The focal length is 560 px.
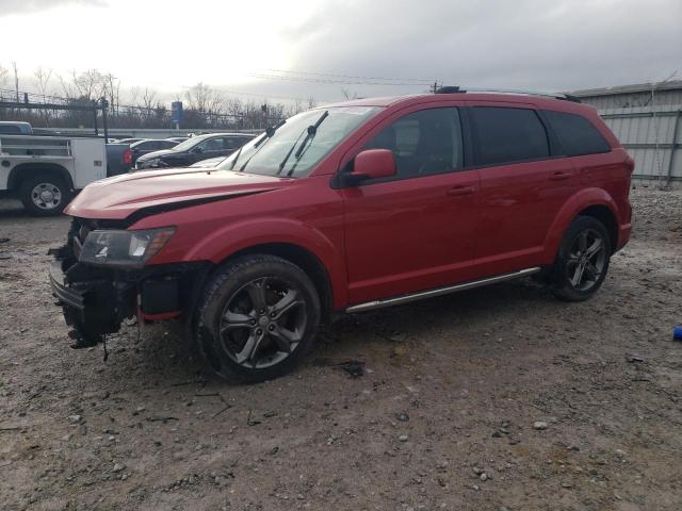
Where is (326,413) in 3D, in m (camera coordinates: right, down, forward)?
(-0.08, 0.92, 3.22)

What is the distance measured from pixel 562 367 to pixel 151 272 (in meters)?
2.77

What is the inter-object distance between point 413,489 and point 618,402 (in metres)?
1.56

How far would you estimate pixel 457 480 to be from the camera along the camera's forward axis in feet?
8.63

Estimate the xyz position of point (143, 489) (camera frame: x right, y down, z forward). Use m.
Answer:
(-0.91, 1.08, 2.57)

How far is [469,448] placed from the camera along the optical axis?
9.45ft

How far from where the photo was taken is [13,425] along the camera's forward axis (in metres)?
3.09

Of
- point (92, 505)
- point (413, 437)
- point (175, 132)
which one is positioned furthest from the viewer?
point (175, 132)

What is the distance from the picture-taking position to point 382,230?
152 inches

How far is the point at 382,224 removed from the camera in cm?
384

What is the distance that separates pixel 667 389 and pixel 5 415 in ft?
13.2

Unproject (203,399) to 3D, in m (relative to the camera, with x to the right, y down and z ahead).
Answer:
(-0.84, 0.88, 3.37)

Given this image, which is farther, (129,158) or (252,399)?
(129,158)

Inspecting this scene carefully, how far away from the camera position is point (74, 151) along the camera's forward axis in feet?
34.3

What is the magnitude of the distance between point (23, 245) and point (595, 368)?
297 inches

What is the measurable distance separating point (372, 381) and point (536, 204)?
2.15m

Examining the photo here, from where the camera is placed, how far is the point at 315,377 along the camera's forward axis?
3658 millimetres

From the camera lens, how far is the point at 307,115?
4707 millimetres

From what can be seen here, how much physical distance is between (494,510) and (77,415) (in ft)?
7.60

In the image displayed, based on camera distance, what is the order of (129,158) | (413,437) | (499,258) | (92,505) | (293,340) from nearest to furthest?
(92,505), (413,437), (293,340), (499,258), (129,158)

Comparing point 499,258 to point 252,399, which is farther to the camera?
point 499,258

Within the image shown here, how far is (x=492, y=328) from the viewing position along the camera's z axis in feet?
15.0

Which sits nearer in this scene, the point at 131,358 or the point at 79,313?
the point at 79,313
